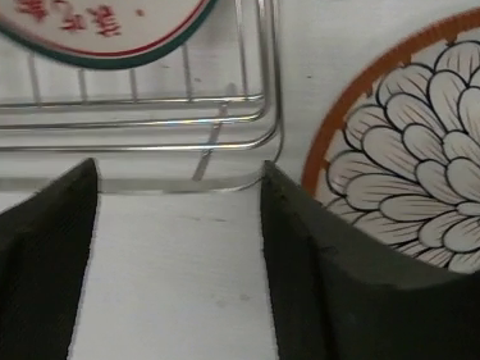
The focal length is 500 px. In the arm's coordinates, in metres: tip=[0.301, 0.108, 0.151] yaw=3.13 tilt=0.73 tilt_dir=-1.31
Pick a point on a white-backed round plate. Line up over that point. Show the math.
White-backed round plate: pixel (461, 150)
Going straight down, the gripper lands at: (245, 101)
Gap right in the image ≈ 0.113 m
Gap up in the image ≈ -0.020 m
Image right, in the arm's axes = (cos(yaw), sin(yaw)) = (cos(3.13), sin(3.13)) = (-1.000, 0.012)
Image up, in the arm's axes = (-sin(yaw), cos(yaw)) = (-0.012, -1.000)
Move = gap right * image right + gap up * image up = 0.113 * (-1.000, 0.012) + (-0.020) * (-0.012, -1.000) = (-0.113, 0.021) m
Goal = tip + move = (0.301, 0.108) + (-0.113, 0.021) = (0.188, 0.129) m
Distance to move = sqrt((-0.113)^2 + 0.021^2) = 0.115 m
Lined up to begin with (within 0.02 m)? 0.115 >= 0.02, so no
